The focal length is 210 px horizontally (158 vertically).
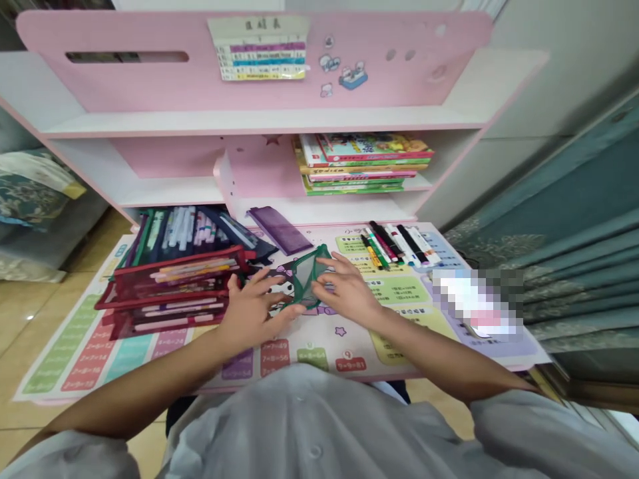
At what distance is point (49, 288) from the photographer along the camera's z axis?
877 millimetres

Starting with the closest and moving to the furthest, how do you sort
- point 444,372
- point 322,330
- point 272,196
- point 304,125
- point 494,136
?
point 444,372 < point 322,330 < point 304,125 < point 272,196 < point 494,136

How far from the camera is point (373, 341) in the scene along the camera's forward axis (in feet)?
1.226

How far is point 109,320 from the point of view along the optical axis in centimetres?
30.8

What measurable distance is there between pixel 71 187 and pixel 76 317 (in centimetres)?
109.4

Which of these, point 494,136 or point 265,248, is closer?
point 265,248

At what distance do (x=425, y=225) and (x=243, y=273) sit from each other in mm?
497

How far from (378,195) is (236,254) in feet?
1.595

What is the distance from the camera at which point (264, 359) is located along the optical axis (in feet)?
1.054

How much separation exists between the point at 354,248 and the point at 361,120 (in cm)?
35.6

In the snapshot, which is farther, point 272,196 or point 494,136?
point 494,136

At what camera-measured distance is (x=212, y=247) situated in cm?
41.9

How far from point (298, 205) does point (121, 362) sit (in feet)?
1.847

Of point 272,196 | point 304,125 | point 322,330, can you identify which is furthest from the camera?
point 272,196

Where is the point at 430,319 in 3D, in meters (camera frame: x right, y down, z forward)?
(0.200, 0.197, 0.421)

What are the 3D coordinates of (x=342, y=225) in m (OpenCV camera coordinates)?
(0.058, -0.051, 0.573)

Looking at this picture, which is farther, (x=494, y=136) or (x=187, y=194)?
(x=494, y=136)

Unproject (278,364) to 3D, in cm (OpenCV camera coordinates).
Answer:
(-6.5, 26.2, 32.0)

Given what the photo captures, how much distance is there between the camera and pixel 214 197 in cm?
45.3

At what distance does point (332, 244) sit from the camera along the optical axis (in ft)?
1.712

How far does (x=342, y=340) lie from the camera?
36.5 centimetres

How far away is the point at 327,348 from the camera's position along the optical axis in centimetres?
35.0

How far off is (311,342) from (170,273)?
287 millimetres
